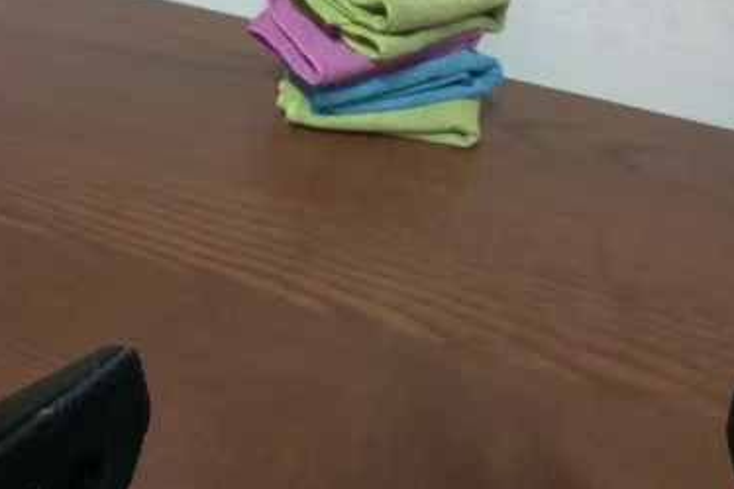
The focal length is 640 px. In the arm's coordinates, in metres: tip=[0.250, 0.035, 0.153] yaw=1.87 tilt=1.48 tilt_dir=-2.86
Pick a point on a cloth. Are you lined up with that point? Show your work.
Cloth: at (318, 57)
Going straight down, the gripper lands: below the picture
Gap right in the picture ≈ -0.067 m
Gap up in the picture ≈ 0.350 m
Picture right, in the arm's axes = (cos(yaw), sin(yaw)) = (cos(1.87), sin(1.87)) = (-0.295, 0.956)
Picture up, in the arm's axes = (-sin(yaw), cos(yaw)) = (-0.956, -0.295)
Move = gap right * picture right + gap up * picture up = -0.067 * (-0.295, 0.956) + 0.350 * (-0.956, -0.295) = (-0.315, -0.167) m
Target = tip + move = (0.250, 0.035) + (-0.315, -0.167) = (-0.065, -0.132) m
Distance to move = sqrt((-0.315)^2 + (-0.167)^2) = 0.357 m
Lined up (within 0.02 m)? 0.357 >= 0.02, so no
